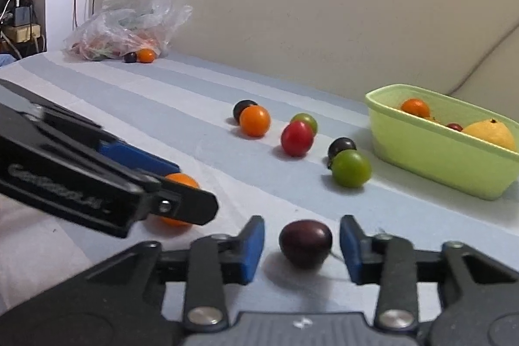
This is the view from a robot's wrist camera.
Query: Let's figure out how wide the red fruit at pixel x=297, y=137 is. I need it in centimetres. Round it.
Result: 3 cm
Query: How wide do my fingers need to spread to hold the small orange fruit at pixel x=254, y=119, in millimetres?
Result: 29 mm
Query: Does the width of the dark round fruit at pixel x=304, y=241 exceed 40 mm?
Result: No
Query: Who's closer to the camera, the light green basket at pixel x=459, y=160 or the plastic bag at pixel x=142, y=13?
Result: The light green basket
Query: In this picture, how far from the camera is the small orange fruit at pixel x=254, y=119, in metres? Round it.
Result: 0.29 m
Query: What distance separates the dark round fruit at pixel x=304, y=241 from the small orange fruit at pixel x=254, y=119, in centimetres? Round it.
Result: 17 cm
